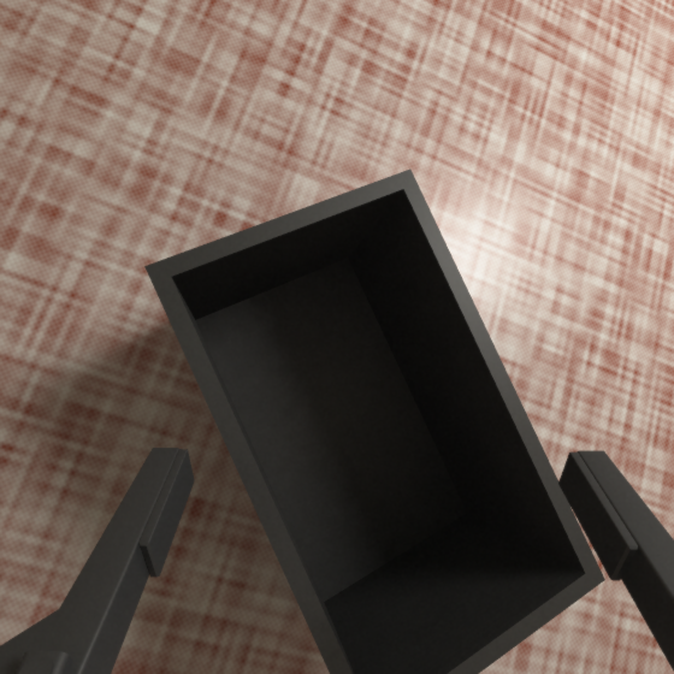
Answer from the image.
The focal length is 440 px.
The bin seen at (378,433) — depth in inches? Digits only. 8.9
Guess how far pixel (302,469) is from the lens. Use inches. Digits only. 8.4
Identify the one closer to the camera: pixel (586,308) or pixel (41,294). pixel (41,294)
